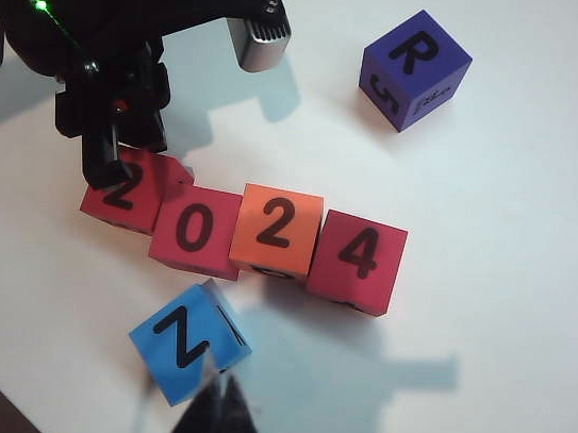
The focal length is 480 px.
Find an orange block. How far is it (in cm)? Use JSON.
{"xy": [278, 221], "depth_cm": 30.1}
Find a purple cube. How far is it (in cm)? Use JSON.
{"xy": [413, 70], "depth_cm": 32.2}
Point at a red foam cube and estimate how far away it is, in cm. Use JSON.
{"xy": [357, 262], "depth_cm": 29.0}
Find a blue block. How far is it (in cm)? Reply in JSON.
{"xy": [195, 326], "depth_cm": 28.8}
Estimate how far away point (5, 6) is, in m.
0.206
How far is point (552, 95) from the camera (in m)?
0.361
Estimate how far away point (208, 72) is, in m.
0.394
